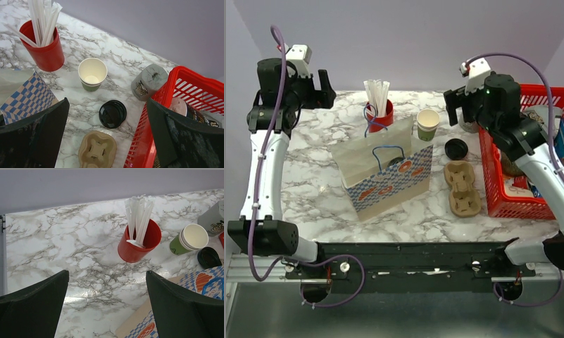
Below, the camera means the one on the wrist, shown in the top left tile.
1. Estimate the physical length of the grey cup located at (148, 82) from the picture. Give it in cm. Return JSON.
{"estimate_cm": 14.7}
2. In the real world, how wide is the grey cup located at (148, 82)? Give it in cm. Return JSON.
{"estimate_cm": 8.2}
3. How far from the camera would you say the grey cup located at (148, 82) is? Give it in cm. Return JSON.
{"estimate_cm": 45.3}
